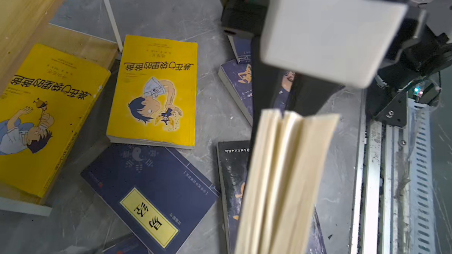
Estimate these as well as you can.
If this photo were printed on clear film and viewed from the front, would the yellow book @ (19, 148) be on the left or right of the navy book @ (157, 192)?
left

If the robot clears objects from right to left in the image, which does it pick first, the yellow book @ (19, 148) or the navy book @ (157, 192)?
the navy book

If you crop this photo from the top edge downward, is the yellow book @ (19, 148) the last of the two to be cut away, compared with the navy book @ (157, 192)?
no

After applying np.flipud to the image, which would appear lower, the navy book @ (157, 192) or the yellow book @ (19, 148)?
the yellow book

